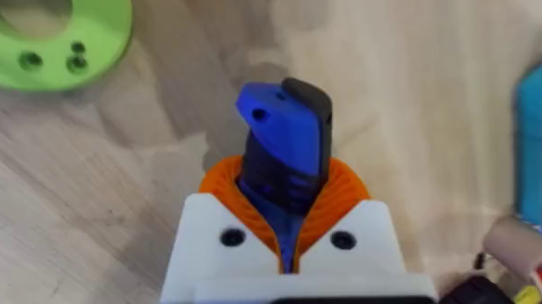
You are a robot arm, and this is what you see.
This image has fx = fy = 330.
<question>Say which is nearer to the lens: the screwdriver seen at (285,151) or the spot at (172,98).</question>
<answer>The screwdriver seen at (285,151)</answer>
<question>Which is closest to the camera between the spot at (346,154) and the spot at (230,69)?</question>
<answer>The spot at (230,69)</answer>
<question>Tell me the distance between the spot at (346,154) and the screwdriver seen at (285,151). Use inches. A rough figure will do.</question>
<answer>~5 inches</answer>
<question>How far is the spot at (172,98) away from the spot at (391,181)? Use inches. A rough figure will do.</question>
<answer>~8 inches</answer>
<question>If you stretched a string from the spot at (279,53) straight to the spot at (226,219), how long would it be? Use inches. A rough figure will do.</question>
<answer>~5 inches</answer>
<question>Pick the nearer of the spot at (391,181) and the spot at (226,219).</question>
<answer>The spot at (226,219)</answer>
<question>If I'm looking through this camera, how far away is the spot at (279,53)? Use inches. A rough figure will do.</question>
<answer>~9 inches</answer>
